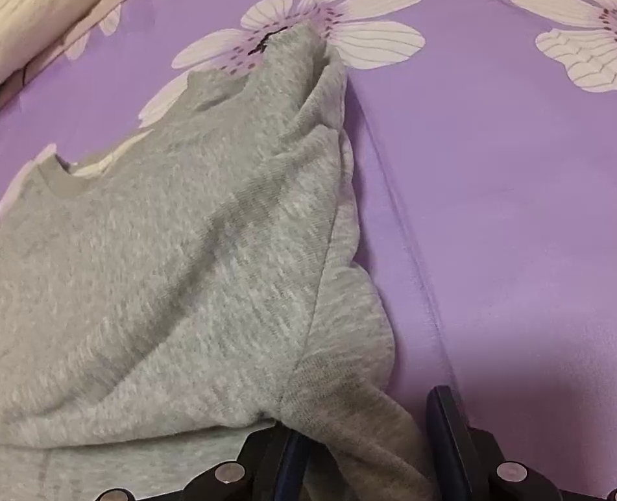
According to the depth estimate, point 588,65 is 7.2 inches from the camera.
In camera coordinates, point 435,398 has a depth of 4.0 inches.
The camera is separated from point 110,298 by 7.0 inches.
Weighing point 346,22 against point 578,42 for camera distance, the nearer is point 578,42.
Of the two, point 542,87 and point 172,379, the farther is point 542,87.
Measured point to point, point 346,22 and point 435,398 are 11.3 inches apart.
